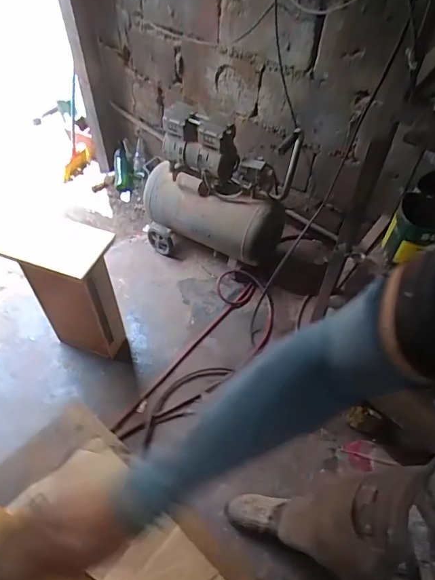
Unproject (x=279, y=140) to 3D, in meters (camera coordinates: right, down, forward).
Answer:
(0.254, -0.606, 1.874)

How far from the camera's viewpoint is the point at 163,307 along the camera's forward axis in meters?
1.797

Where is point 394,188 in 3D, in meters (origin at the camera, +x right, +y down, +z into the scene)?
(0.657, -0.365, 1.674)

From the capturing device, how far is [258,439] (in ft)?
1.266

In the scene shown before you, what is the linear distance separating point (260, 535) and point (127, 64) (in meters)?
2.182

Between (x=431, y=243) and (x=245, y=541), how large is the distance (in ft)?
3.519

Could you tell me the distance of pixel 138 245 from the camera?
6.944 ft

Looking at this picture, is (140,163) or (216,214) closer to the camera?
(216,214)

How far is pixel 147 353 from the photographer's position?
165.3 cm

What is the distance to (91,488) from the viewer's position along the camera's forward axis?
2.899 feet

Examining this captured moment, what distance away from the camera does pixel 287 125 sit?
1860 mm

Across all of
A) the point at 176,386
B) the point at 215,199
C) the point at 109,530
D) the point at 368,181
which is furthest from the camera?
the point at 215,199

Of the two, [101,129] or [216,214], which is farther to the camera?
[101,129]

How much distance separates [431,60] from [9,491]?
5.007 ft

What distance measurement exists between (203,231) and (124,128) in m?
1.069

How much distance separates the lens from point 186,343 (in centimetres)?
171.1

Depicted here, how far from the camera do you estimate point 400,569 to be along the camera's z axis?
1.641 feet

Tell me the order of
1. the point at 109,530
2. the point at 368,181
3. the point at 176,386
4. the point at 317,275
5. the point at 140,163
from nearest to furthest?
the point at 109,530 → the point at 368,181 → the point at 176,386 → the point at 317,275 → the point at 140,163

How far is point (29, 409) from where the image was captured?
1510 millimetres

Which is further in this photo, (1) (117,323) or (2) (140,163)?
(2) (140,163)

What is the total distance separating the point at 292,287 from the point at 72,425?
122.8cm

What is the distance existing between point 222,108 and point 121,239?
76.3 centimetres

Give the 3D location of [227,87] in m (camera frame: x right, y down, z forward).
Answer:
(0.032, -0.864, 1.978)
